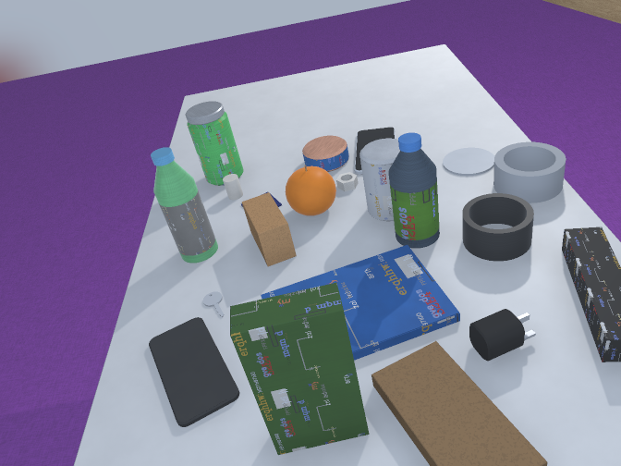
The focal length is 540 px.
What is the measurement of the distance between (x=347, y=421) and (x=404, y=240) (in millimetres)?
316

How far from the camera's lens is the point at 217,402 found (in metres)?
0.62

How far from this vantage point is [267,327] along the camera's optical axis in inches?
17.78

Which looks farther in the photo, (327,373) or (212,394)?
(212,394)

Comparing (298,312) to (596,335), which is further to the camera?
(596,335)

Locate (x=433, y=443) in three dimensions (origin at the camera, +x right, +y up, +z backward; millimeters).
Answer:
(118, -201, -515)

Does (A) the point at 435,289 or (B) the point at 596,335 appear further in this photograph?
(A) the point at 435,289

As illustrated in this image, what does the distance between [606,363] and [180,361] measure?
49.3 cm

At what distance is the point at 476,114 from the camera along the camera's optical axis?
3.520 ft

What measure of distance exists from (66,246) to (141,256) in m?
1.95

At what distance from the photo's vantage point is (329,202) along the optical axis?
864 millimetres

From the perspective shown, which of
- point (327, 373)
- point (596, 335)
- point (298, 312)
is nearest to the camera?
point (298, 312)

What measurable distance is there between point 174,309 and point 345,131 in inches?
21.13

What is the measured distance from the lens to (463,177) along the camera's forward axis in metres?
0.90

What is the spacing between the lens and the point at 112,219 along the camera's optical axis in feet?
9.01

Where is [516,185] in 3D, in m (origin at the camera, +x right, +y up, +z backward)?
(0.310, 0.072, -0.807)

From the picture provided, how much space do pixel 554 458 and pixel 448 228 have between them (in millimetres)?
371

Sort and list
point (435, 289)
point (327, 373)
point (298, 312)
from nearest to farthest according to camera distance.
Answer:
point (298, 312)
point (327, 373)
point (435, 289)

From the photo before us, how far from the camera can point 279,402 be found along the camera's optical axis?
51.0 cm

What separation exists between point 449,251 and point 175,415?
1.381 feet

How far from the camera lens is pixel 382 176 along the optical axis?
791 millimetres

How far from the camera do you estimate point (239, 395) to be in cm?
63.1

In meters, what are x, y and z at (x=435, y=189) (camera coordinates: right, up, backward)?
(0.172, 0.060, -0.737)
